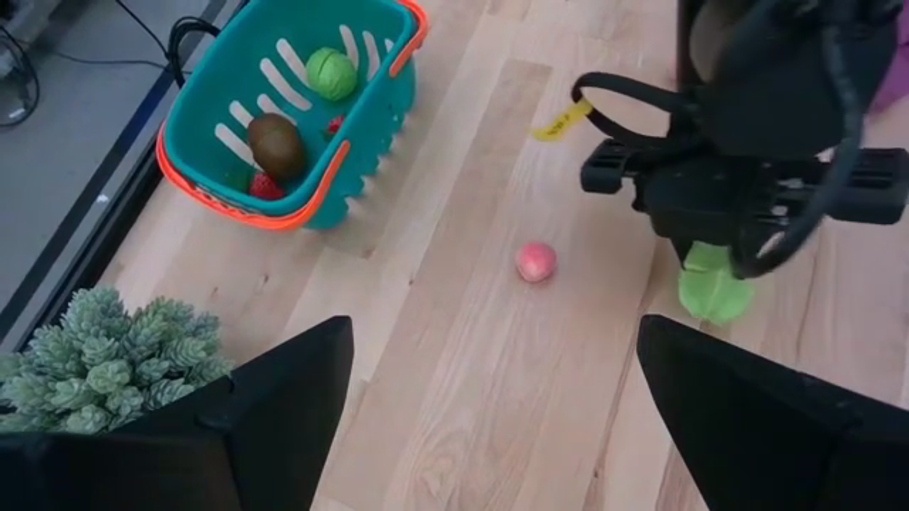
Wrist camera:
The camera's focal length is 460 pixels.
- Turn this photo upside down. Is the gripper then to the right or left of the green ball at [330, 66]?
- left
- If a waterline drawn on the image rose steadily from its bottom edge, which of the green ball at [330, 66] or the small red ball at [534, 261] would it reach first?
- the small red ball
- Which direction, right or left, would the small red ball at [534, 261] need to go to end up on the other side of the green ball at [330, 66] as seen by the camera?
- left
